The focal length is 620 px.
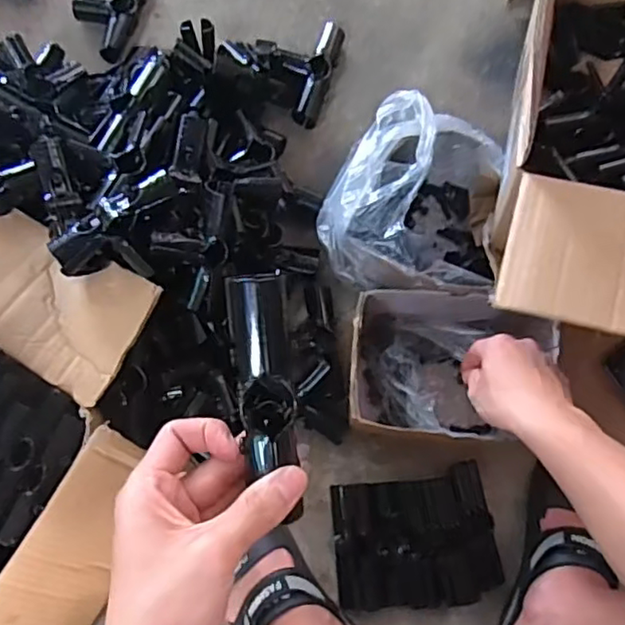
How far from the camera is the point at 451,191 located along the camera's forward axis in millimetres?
786

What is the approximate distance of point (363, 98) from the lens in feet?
2.74

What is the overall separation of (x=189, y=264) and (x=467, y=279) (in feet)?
0.95

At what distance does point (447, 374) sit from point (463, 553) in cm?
19.8

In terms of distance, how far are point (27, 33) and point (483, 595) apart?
901 millimetres

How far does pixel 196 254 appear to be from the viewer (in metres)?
0.62

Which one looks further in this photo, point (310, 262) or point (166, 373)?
point (310, 262)

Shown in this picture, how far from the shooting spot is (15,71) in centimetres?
71.2

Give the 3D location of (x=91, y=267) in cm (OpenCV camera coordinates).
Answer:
(-21.7, -4.3, 60.4)

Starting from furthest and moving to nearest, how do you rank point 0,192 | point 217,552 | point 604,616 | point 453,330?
point 453,330, point 0,192, point 604,616, point 217,552

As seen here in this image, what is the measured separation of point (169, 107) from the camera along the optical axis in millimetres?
728

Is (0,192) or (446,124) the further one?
(446,124)

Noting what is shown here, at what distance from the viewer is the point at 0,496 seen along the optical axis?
1.804ft

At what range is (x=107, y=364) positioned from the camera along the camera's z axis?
0.60 metres

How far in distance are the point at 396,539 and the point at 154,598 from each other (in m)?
0.45

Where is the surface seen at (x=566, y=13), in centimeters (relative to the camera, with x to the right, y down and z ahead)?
(28.3, -33.3, 73.5)

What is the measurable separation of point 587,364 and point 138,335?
20.01 inches

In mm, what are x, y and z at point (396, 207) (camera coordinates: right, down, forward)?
(86, -107, 655)

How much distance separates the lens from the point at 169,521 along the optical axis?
30.0 centimetres

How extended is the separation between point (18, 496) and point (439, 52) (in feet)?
2.44

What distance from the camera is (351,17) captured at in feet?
2.86

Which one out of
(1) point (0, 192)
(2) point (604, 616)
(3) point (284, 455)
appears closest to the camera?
(3) point (284, 455)

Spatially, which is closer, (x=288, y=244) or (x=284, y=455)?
(x=284, y=455)
